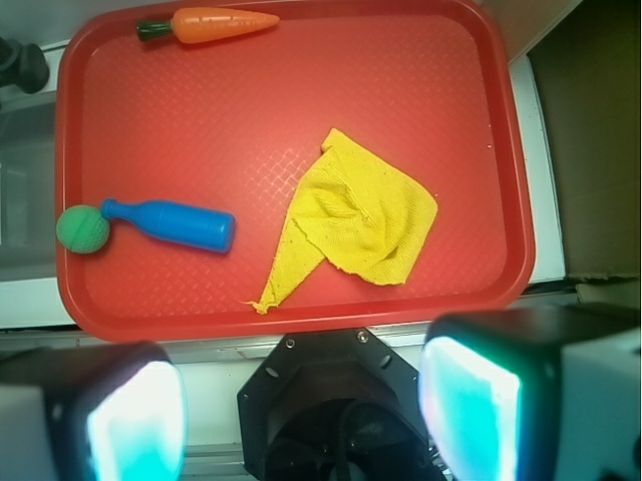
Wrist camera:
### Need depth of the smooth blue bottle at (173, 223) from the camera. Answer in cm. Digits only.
25.3

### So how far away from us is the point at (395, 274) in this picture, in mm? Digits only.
252

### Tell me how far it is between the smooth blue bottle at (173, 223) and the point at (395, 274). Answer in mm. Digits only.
175

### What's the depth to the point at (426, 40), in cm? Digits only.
29.8

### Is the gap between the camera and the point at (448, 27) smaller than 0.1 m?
No.

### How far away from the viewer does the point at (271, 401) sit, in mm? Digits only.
264

